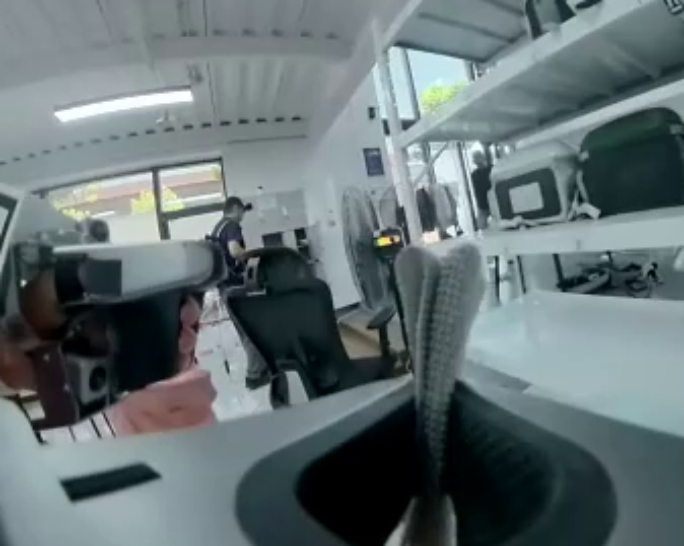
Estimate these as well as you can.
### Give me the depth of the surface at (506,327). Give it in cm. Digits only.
104.5

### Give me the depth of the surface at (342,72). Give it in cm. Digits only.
272.6

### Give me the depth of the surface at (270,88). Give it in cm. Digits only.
323.1

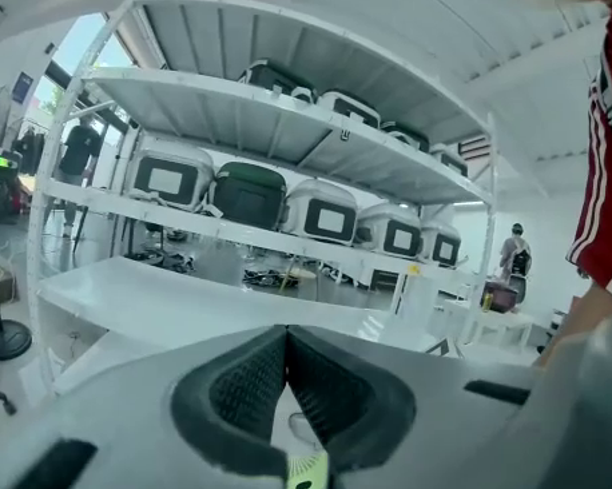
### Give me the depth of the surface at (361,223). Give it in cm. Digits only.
96.0

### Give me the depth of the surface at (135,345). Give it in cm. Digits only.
43.1

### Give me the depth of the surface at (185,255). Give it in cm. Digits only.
242.0

